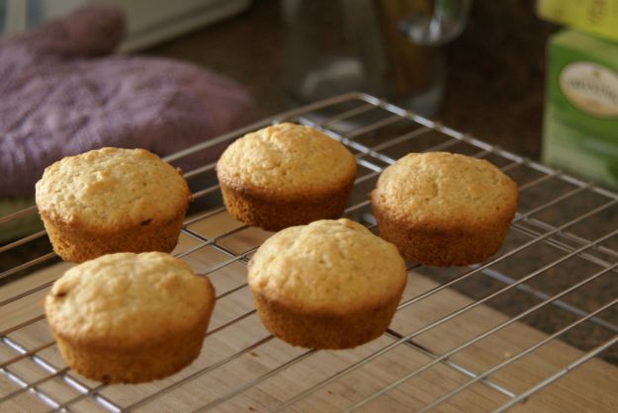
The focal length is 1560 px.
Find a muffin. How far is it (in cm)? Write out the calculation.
Pixel: (129, 315)
Opposite edges: (49, 323), (212, 307)
Size in the image = √((212 − 49)² + (323 − 307)²) = 164 px
True size ≈ 7.1 cm
Distance = focal length × true size / size in the image = 1560 × 7.1 / 164 = 67.5 cm
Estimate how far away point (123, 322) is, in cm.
66.6
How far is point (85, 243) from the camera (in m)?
0.745
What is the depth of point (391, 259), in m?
0.712
